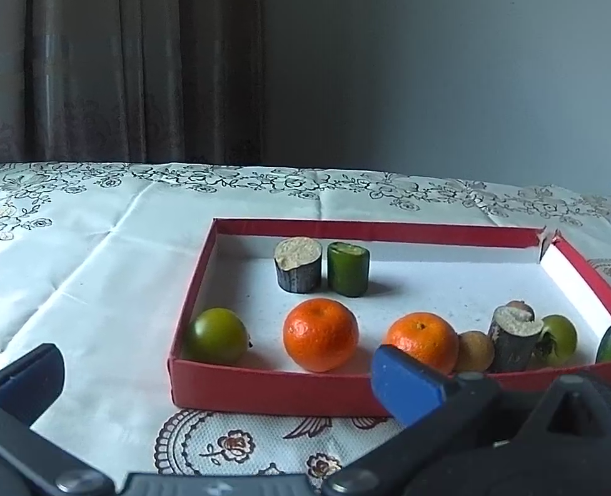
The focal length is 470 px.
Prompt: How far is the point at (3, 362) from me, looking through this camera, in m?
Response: 0.236 meters

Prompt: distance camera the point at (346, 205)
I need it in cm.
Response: 51.5 centimeters

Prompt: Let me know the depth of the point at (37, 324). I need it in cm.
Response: 27.5 centimeters

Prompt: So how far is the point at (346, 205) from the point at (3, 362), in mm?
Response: 379 millimeters

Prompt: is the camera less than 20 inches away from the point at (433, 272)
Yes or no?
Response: yes

